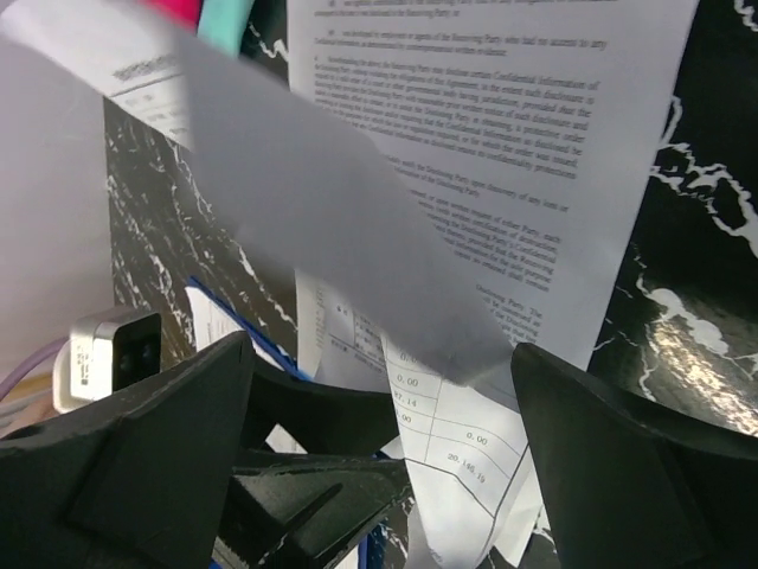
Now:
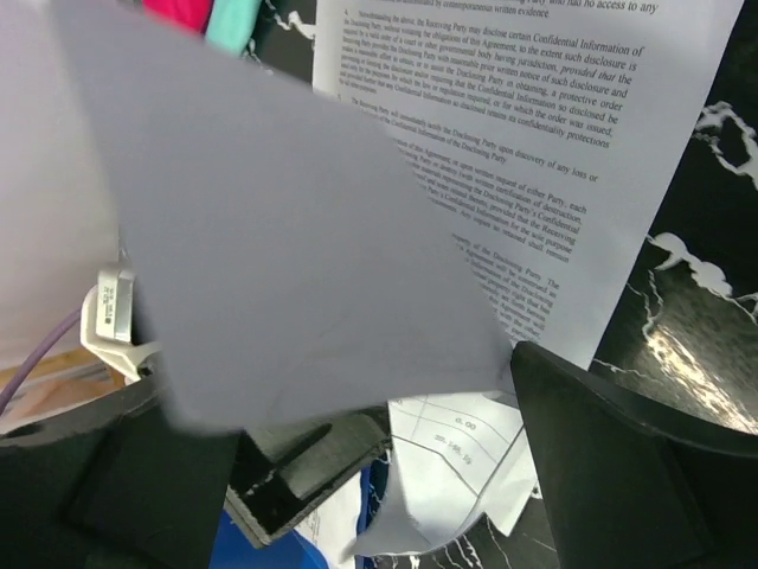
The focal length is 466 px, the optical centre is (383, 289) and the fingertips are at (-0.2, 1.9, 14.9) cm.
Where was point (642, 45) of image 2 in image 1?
[597, 80]
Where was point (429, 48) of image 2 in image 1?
[396, 89]
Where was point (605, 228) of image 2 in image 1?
[580, 256]
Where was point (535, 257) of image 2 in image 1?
[516, 288]
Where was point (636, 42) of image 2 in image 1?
[590, 77]
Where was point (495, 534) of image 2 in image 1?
[504, 563]
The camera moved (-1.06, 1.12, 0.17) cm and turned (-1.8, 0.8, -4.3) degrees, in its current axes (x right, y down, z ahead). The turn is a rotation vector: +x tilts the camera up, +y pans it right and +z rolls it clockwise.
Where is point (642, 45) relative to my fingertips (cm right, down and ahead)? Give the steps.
In image 1: (597, 80)
Lens distortion: small
With the camera's turn undone = (597, 80) rotated by (1.8, -0.8, 4.3) degrees = (608, 80)
Disparity in y = 80 - 45 = 35 px
Pixels from centre = 80 - 289 = -209 px
Depth = (focal length · move down - pixels from centre · move ahead) / disparity = (466 · 1.12 - (-209) · 0.17) / 35 = (521.92 - (-35.53)) / 35 = 557.45 / 35 = 15.9 cm
Right of the camera ≈ 9.0 cm
Down from the camera ≈ -8.5 cm
From the fingertips = (right, down, depth) - fingertips = (9.0, -8.5, 15.9) - (-0.2, 1.9, 14.9) = (9.2, -10.4, 1.0) cm
Would closing now pinch that exact spot? no
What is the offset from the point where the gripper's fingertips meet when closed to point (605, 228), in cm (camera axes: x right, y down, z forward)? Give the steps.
In image 1: (580, 256)
Lens distortion: small
With the camera's turn undone = (580, 256) rotated by (1.8, -0.8, 4.3) degrees = (575, 256)
Disparity in x = 575 - 605 = -30 px
Pixels from centre = 575 - 383 = 192 px
Depth = (focal length · move right - pixels from centre · move ahead) / disparity = (466 · (-1.06) - 192 · 0.17) / (-30) = (-493.96 - 32.64) / (-30) = -526.6 / (-30) = 17.6 cm
Right of the camera = (x - centre x) · depth / focal length = (605 - 383) · 17.6 / 466 = 8.4 cm
Down from the camera = (y - centre y) · depth / focal length = (228 - 289) · 17.6 / 466 = -2.3 cm
From the fingertips = (right, down, depth) - fingertips = (8.4, -2.3, 17.6) - (-0.2, 1.9, 14.9) = (8.6, -4.2, 2.7) cm
Would closing now pinch that exact spot? no
